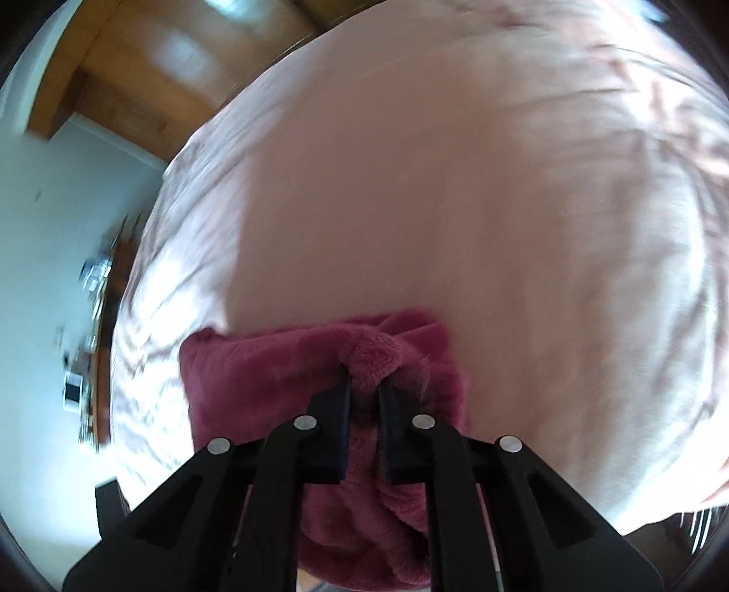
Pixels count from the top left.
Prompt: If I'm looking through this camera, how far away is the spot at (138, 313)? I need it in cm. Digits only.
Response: 70.7

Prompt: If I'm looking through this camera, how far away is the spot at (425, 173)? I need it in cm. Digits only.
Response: 29.7

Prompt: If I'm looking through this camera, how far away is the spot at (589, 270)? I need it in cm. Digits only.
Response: 18.8

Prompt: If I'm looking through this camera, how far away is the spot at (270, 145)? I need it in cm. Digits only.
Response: 48.3

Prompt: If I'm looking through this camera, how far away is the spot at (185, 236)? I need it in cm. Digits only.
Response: 58.2

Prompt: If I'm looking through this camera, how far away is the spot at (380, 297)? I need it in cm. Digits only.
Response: 28.6

